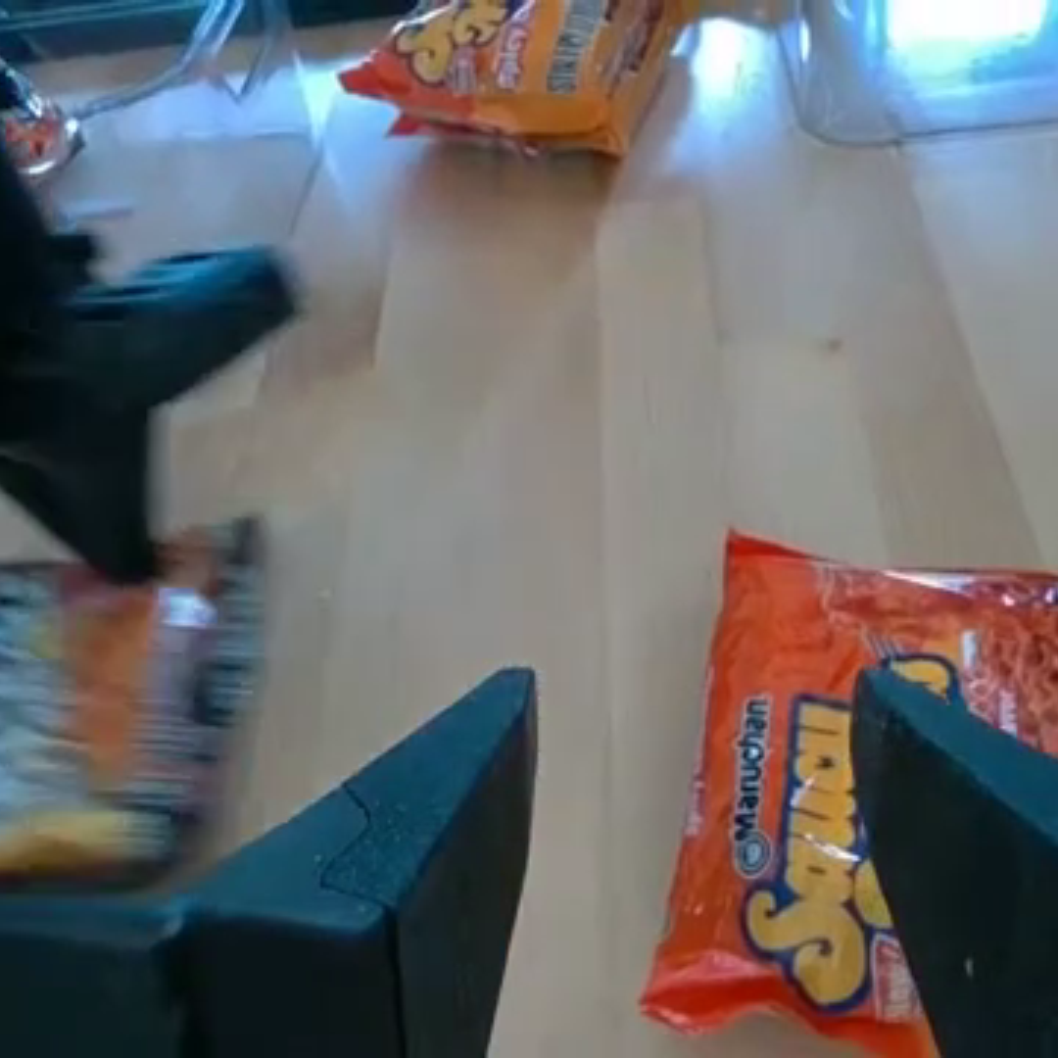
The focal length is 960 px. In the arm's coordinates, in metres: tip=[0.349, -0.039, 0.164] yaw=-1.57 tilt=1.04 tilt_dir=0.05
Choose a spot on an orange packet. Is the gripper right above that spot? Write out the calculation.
Orange packet: pixel (809, 836)
Spot straight below the gripper: (701, 1010)
Gap right in the picture ≈ 0.029 m
Gap up in the picture ≈ 0.037 m
Picture right, in the arm's axes = (cos(yaw), sin(yaw)) = (cos(-1.57), sin(-1.57)) = (0.001, -1.000)
Picture up, in the arm's axes = (-sin(yaw), cos(yaw)) = (1.000, 0.001)
Move = gap right * picture right + gap up * picture up = 0.029 * (0.001, -1.000) + 0.037 * (1.000, 0.001) = (0.037, -0.029) m
New position = tip + move = (0.349, -0.039) + (0.037, -0.029) = (0.386, -0.068) m
Length of the move = sqrt(0.037^2 + (-0.029)^2) = 0.047 m
Lined up (within 0.02 m)? 0.047 >= 0.02, so no
